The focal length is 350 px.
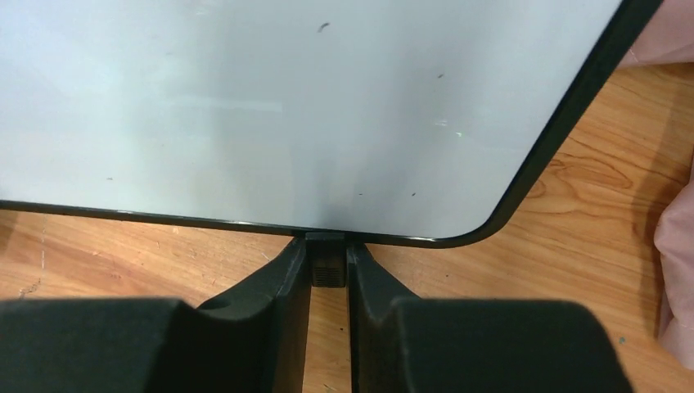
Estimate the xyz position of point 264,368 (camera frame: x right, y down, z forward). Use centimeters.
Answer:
(-1.4, 3.0, 6.1)

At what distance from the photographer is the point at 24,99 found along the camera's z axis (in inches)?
3.88

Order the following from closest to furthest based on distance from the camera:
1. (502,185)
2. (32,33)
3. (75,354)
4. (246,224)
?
(75,354), (32,33), (502,185), (246,224)

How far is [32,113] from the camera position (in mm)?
102

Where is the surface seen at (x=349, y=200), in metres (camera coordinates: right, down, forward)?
(0.002, 0.002, 0.121)

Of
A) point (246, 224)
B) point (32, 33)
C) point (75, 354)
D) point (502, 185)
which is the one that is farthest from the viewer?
point (246, 224)

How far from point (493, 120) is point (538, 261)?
86 mm

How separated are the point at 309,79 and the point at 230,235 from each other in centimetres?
9.0

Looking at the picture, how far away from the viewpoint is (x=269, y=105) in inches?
3.73

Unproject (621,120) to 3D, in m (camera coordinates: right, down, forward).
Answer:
(0.121, -0.032, 0.152)

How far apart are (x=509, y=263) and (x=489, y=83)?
9.3 cm

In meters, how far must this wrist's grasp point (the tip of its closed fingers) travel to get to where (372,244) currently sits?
0.02

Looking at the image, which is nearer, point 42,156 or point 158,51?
point 158,51

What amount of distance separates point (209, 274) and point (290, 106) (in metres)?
0.09

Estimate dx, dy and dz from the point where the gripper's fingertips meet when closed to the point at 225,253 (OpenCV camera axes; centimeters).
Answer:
(-4.6, 0.6, 0.4)

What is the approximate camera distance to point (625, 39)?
2.96 inches

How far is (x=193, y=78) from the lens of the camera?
0.295 ft

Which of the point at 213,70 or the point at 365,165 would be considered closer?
the point at 213,70

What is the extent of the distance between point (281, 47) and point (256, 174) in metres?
0.04

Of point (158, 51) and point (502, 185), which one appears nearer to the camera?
point (158, 51)

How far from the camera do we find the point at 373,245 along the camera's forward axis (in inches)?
5.97

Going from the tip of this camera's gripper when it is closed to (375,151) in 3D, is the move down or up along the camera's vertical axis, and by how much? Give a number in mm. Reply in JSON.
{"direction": "up", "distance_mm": 32}

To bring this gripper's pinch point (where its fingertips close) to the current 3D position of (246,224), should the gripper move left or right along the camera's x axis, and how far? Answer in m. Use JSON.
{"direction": "left", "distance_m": 0.031}

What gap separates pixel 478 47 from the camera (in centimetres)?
7.9

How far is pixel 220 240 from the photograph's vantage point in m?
0.15

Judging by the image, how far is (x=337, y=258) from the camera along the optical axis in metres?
0.13

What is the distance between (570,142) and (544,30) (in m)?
0.10
